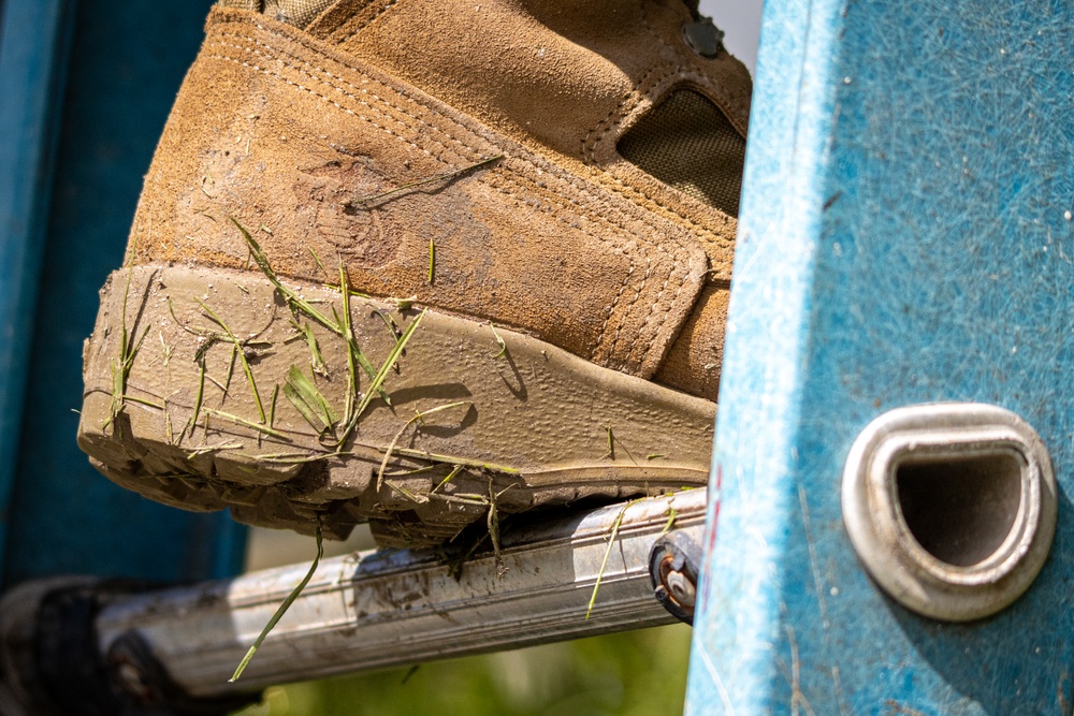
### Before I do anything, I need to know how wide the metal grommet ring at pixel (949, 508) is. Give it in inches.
Approx. 2.1 in.

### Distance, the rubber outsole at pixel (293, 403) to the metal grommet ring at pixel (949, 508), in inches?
Approx. 7.1 in.

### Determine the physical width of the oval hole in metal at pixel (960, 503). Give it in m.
Approx. 0.029 m.

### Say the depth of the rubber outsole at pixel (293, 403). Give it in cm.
Approx. 49.3 cm.

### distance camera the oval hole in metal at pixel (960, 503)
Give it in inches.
Approx. 16.7 in.

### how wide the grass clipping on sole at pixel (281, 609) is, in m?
Approx. 0.003 m.

